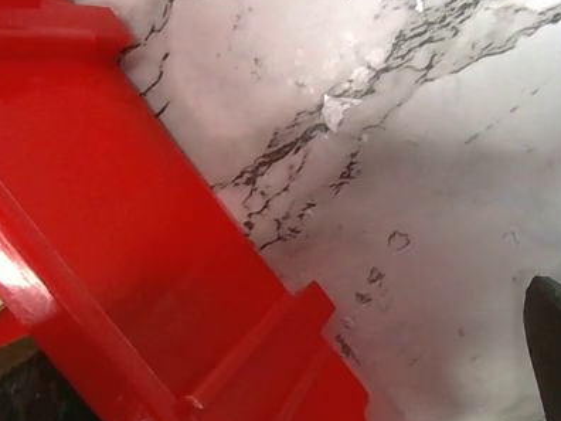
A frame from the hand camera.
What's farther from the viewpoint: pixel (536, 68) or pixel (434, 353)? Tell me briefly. Pixel (434, 353) is deeper.
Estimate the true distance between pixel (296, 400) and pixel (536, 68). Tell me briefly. Around 9.2 cm, point to point.
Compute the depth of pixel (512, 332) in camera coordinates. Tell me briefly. 15.3 cm, roughly.
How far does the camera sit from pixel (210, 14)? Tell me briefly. 16.3 cm or so.
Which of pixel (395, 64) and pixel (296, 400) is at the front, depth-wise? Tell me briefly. Pixel (296, 400) sits closer.
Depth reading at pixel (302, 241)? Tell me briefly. I'd say 16.8 cm.
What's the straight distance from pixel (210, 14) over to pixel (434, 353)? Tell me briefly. I get 10.7 cm.
